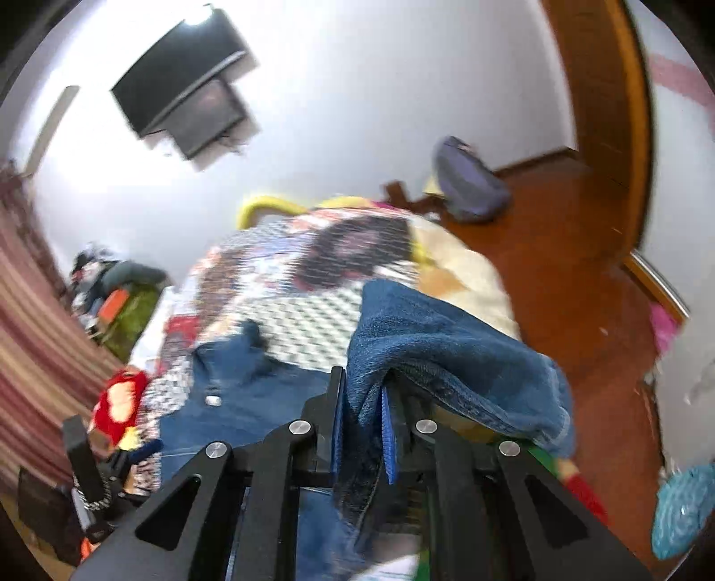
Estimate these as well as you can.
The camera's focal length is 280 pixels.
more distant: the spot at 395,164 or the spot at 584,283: the spot at 395,164
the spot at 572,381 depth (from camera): 65 cm
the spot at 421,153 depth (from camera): 137 cm
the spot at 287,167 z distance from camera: 133 cm
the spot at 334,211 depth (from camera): 73 cm
